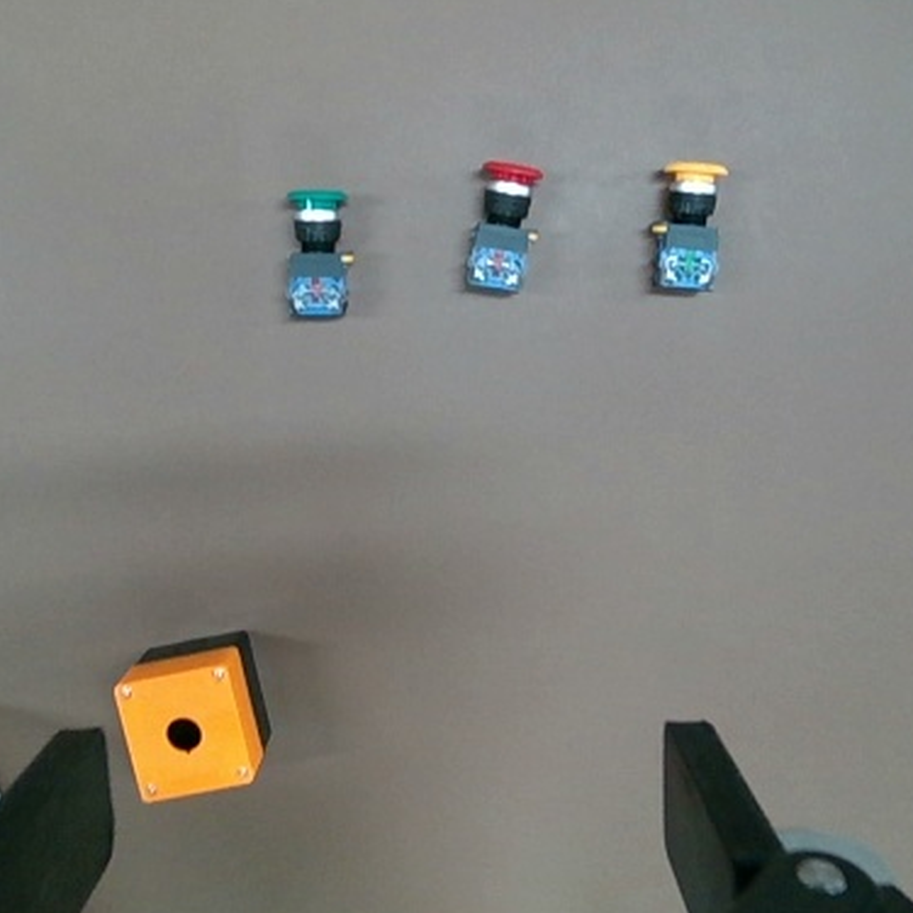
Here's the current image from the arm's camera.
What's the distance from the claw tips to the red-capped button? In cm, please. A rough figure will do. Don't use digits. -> Forty-five centimetres
